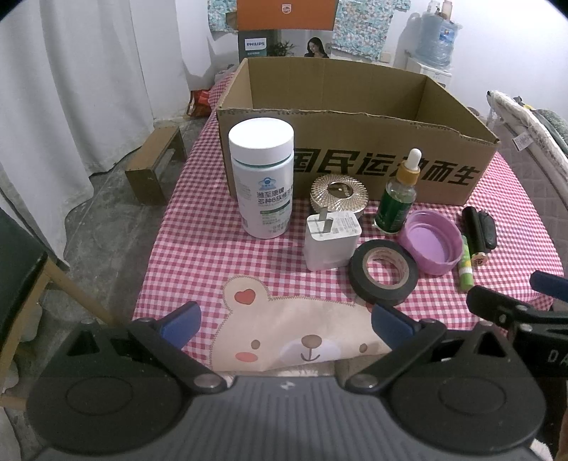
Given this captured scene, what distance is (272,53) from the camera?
98.9 cm

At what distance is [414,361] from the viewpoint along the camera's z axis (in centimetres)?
6.8

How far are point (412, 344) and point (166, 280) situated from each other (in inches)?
8.66

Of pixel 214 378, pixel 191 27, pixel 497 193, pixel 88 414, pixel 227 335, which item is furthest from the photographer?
pixel 191 27

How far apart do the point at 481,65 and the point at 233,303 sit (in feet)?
7.648

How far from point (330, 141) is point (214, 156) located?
18.3 cm

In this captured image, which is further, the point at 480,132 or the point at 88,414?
the point at 480,132

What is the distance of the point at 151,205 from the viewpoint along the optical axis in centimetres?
94.1

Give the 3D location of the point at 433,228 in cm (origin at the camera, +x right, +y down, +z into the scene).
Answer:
(16.4, -1.7, 26.6)

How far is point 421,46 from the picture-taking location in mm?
1227

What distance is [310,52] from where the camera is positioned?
986 mm

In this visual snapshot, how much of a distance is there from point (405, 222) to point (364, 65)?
0.270m

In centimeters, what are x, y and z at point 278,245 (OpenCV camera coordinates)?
(-0.8, 0.2, 25.7)

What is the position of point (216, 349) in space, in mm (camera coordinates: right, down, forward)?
(-56, 84, 195)

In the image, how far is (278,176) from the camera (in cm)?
20.2

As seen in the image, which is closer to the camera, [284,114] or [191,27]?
[284,114]

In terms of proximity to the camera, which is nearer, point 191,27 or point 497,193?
point 497,193

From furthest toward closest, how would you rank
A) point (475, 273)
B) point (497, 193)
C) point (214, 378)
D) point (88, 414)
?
point (497, 193)
point (475, 273)
point (214, 378)
point (88, 414)

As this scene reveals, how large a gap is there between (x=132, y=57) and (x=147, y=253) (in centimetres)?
117.9

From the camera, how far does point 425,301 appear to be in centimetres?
21.9

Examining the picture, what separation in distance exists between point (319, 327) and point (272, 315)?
4.0 centimetres

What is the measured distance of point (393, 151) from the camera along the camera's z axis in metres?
0.234

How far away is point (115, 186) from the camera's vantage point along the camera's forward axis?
3.353ft
